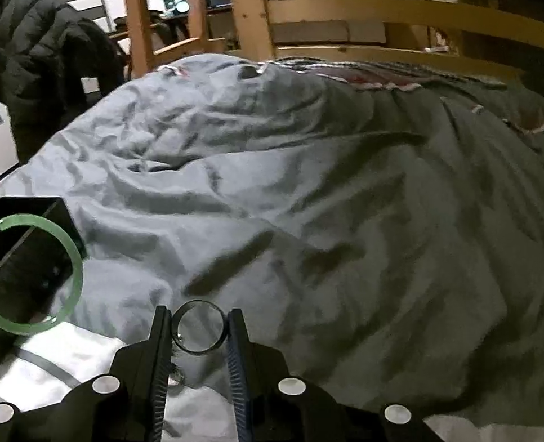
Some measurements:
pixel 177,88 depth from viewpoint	475 millimeters
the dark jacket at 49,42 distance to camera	997 millimeters
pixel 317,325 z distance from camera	237 millimeters
